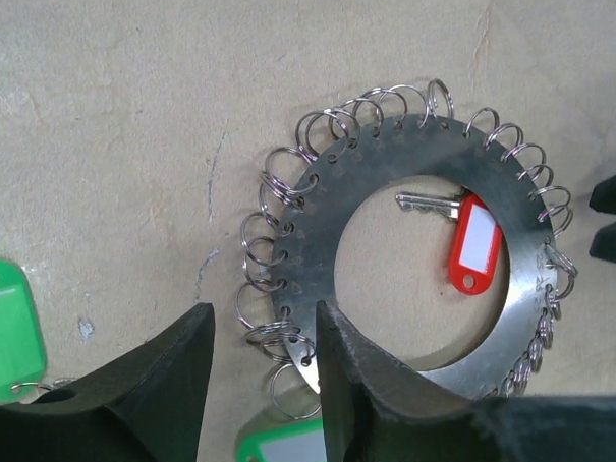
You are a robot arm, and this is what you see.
pixel (135, 453) depth estimate: 6 centimetres
nearer to lens (pixel (301, 266) / pixel (167, 446)): pixel (167, 446)
3D dist pixel (301, 266) to pixel (135, 453): 12 centimetres
depth to pixel (47, 381): 15 centimetres
pixel (256, 135) distance from lens: 18 centimetres
